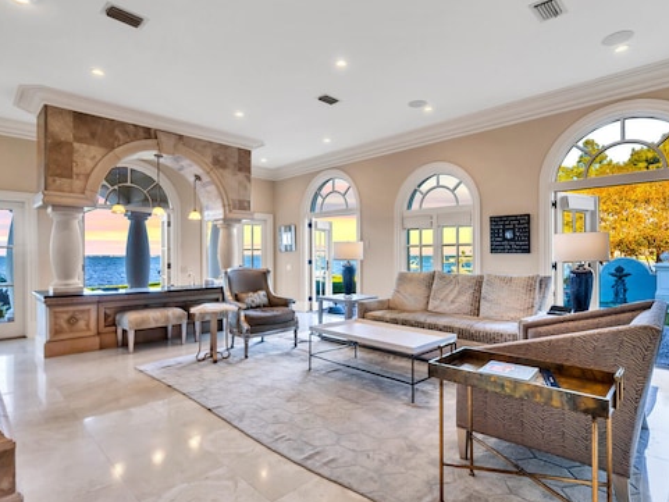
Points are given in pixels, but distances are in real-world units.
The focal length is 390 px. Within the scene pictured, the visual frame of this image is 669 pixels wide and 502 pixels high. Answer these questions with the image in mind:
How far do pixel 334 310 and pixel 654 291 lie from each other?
22.0ft

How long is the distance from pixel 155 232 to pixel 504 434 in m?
7.09

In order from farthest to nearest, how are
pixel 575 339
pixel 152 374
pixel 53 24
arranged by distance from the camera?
pixel 152 374 → pixel 53 24 → pixel 575 339

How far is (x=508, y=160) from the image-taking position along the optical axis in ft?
16.5

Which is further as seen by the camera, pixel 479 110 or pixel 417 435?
pixel 479 110

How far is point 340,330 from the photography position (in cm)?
387

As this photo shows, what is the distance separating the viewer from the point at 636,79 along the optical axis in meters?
3.94

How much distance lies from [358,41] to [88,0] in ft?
6.98

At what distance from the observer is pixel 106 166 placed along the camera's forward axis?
202 inches

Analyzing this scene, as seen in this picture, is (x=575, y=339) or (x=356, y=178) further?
(x=356, y=178)

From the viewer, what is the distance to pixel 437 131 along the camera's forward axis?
18.8 ft

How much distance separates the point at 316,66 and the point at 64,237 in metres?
3.72

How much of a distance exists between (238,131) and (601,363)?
570 centimetres

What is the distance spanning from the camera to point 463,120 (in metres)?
5.37

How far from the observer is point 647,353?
1.67m

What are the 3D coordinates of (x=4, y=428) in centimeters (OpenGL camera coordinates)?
(-171, -92, -212)

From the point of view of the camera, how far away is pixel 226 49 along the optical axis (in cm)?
368

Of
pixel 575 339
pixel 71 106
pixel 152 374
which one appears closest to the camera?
pixel 575 339

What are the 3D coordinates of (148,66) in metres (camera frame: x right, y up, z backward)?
(-1.89, 1.89, -4.00)

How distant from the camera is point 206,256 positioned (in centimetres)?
782

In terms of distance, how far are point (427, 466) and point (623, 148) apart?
411 cm

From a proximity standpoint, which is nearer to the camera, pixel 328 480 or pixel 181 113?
pixel 328 480

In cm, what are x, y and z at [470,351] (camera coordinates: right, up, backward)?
(73, -53, -205)
